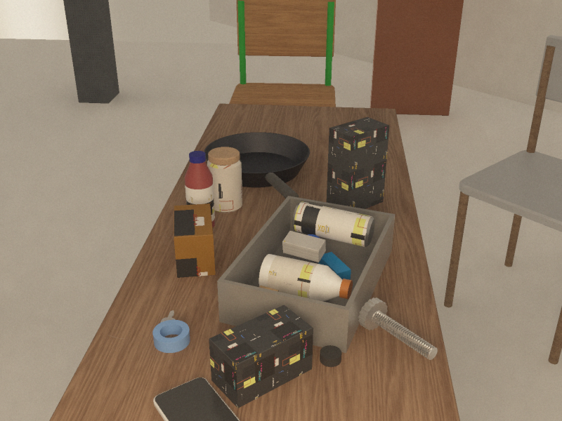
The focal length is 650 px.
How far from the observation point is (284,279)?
3.309 feet

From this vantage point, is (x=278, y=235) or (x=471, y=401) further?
(x=471, y=401)

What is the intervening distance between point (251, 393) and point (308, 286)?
0.217 metres

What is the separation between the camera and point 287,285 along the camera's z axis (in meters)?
1.009

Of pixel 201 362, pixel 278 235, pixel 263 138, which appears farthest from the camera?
pixel 263 138

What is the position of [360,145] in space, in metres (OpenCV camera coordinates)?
(0.152, -0.124, 1.232)

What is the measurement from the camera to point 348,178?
1.248 metres

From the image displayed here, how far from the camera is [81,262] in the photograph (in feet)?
7.997

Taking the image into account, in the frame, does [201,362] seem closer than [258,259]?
Yes

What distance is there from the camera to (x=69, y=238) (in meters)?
2.599

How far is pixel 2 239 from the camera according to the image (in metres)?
2.588

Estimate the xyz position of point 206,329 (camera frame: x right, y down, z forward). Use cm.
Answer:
(-11.2, 17.8, 97.0)

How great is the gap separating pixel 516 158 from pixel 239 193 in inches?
48.77

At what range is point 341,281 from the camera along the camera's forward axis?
100.0 cm

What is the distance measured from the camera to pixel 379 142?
1.263 m

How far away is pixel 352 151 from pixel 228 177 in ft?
0.797

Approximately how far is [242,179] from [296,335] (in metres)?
0.592
